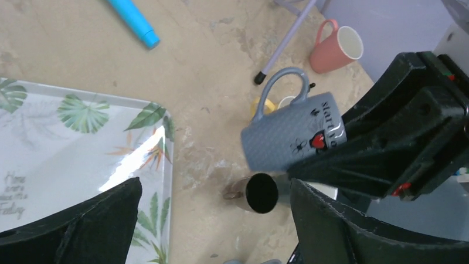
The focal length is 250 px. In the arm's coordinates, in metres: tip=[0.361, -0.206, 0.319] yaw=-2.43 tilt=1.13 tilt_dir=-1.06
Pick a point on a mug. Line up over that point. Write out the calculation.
Mug: pixel (287, 135)
Where the gripper would land: (149, 198)
Offset right in the image ≈ 0.078 m
Offset up in the image ≈ 0.048 m
Image right, in the arm's axes = (cos(yaw), sin(yaw)) = (cos(-2.43), sin(-2.43)) = (-0.757, -0.653)
Image up, in the arm's axes = (-sin(yaw), cos(yaw)) = (0.653, -0.757)
Move = offset right × image right + offset up × image up = 0.078 × (-0.757, -0.653) + 0.048 × (0.653, -0.757) = (-0.028, -0.087) m
Target = tip + move = (0.361, -0.206) + (-0.028, -0.087) = (0.333, -0.293) m
Distance to move = √((-0.028)² + (-0.087)²) = 0.091 m
Already lined up (within 0.02 m)? 0.091 ≥ 0.02, so no
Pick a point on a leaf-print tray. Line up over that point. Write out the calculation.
Leaf-print tray: pixel (87, 139)
Where the gripper would land: (149, 198)
Offset right in the image ≈ -0.102 m
Offset up in the image ≈ 0.087 m
Image right, in the arm's axes = (cos(yaw), sin(yaw)) = (cos(-2.43), sin(-2.43)) = (-0.757, -0.653)
Image up, in the arm's axes = (-sin(yaw), cos(yaw)) = (0.653, -0.757)
Move = offset right × image right + offset up × image up = -0.102 × (-0.757, -0.653) + 0.087 × (0.653, -0.757) = (0.134, 0.001) m
Target = tip + move = (0.361, -0.206) + (0.134, 0.001) = (0.495, -0.205) m
Distance to move = √(0.134² + 0.001²) = 0.134 m
Already lined up (within 0.02 m)? 0.134 ≥ 0.02, so no
